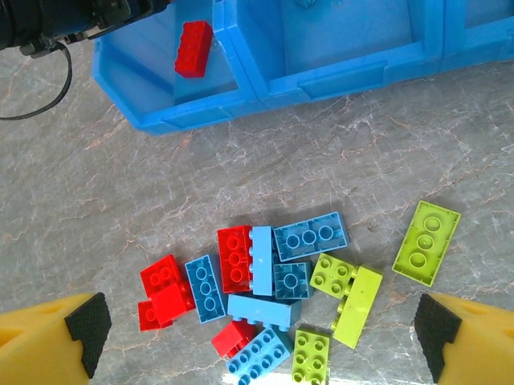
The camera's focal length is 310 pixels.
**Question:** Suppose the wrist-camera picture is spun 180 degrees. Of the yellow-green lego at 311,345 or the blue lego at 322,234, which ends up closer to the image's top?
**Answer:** the yellow-green lego

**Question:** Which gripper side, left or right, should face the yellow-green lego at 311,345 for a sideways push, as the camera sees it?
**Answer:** right

